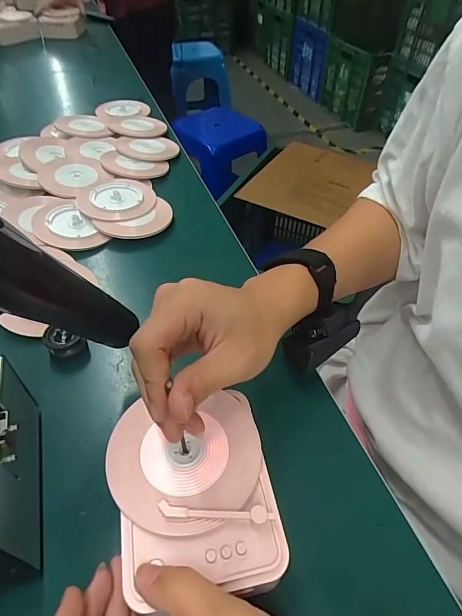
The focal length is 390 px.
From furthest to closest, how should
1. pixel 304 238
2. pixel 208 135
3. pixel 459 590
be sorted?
1. pixel 304 238
2. pixel 208 135
3. pixel 459 590

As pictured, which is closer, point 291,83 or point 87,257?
point 87,257

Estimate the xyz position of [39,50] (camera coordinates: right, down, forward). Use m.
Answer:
(-0.490, -0.659, 0.994)

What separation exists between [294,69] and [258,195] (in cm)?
180.6

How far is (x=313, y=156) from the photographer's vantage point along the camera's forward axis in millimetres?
1237

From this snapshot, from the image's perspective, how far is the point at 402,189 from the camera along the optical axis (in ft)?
1.107

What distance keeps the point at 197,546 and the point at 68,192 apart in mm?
468

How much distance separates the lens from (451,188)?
237 millimetres

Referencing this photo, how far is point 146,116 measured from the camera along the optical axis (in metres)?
0.709

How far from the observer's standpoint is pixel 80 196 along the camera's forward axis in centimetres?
50.9

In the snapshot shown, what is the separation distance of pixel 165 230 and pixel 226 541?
363mm

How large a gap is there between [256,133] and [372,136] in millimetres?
1064

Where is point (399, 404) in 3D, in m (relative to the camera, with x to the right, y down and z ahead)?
(0.154, 0.088, 0.355)

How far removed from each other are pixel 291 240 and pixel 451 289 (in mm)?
1280

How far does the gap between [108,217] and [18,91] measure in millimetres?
875

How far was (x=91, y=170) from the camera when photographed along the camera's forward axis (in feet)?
1.858

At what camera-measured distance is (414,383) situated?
1.163ft

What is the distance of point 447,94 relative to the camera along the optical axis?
0.853 feet

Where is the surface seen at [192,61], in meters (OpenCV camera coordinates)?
(-0.169, -1.098, 1.730)

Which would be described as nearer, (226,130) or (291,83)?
(226,130)

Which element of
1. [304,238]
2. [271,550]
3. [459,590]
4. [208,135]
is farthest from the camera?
[304,238]

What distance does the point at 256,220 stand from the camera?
1.370 meters

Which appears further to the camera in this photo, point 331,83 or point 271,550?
point 331,83
